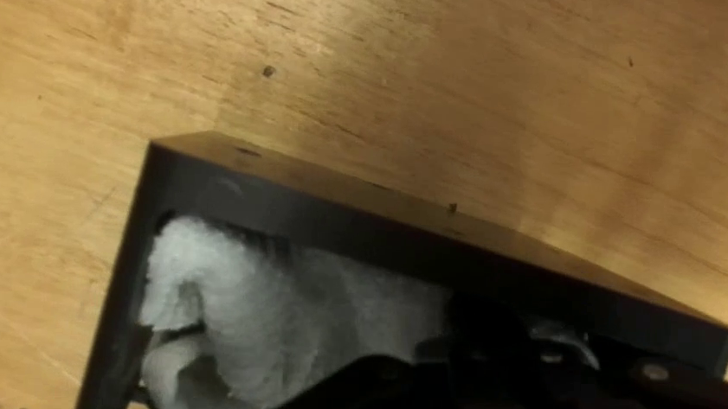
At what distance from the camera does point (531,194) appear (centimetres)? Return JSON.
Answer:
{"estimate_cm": 27.1}
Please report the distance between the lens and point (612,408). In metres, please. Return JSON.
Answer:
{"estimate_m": 0.097}
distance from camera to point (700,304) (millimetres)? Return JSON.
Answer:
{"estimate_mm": 289}
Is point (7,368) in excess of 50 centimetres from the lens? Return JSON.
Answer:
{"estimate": false}
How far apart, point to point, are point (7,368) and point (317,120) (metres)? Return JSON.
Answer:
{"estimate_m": 0.158}
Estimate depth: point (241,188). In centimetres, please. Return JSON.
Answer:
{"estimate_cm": 12.8}
